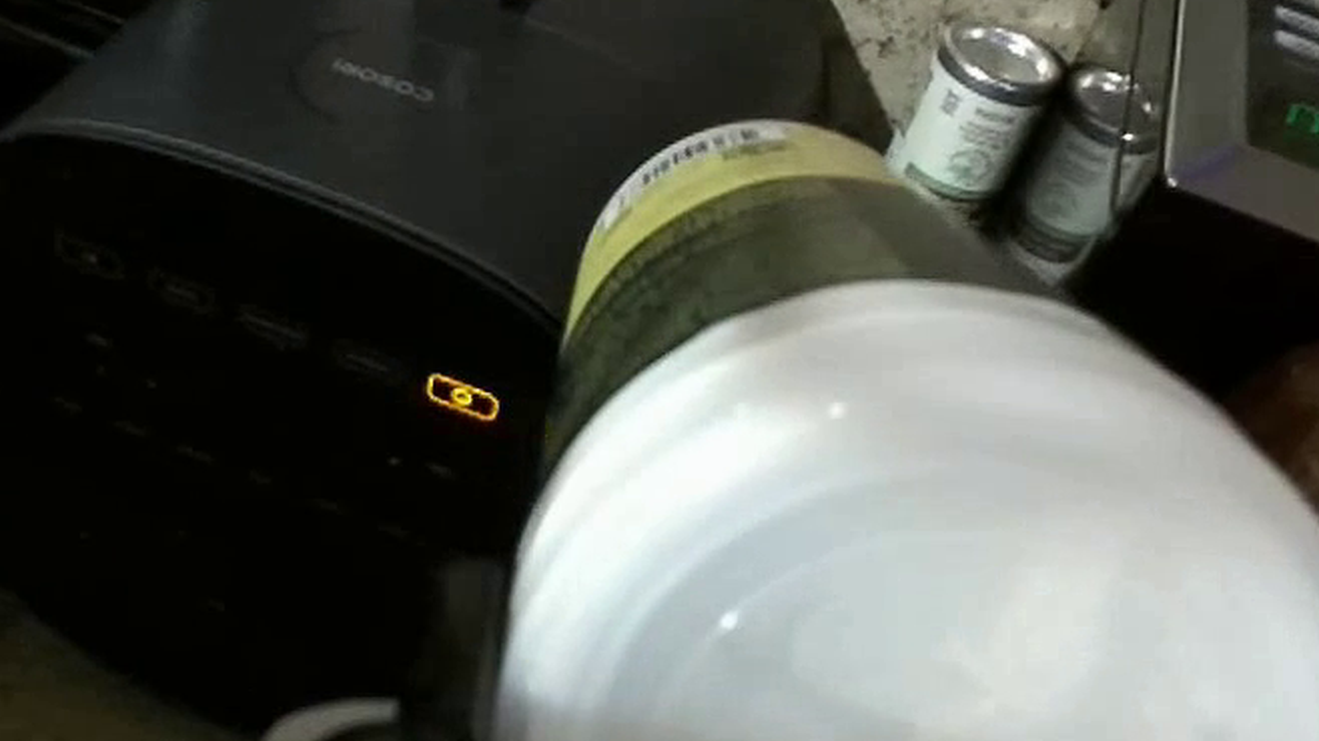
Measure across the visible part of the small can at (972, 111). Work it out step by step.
Physical size ≈ 4.6 cm
Opposite edges: (927, 87), (1026, 141)
Apparent size = sqrt((1026 - 927)^2 + (141 - 87)^2) = 113 px
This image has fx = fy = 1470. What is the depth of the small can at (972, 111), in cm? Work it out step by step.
Distance = focal length * physical size / apparent size = 1470 * 4.6 / 113 = 59.8 cm
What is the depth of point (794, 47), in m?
0.603
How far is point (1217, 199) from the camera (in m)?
0.352
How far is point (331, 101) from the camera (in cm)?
46.1
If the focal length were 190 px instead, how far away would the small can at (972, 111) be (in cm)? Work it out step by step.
Distance = focal length * physical size / apparent size = 190 * 4.6 / 113 = 7.7 cm
